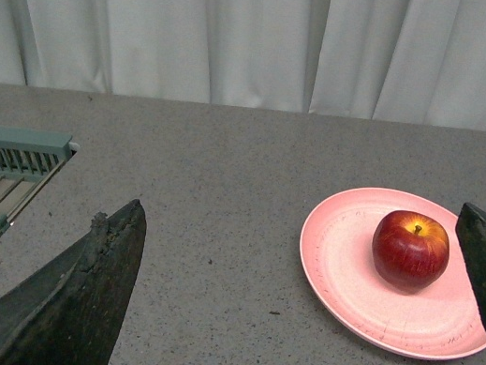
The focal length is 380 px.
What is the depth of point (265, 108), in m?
0.754
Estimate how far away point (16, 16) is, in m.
0.728
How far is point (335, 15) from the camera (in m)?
0.630
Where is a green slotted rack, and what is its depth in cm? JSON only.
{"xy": [11, 154], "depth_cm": 63.5}
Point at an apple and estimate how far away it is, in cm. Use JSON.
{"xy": [411, 247], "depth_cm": 37.4}
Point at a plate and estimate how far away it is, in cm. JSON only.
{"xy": [349, 281], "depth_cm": 41.5}
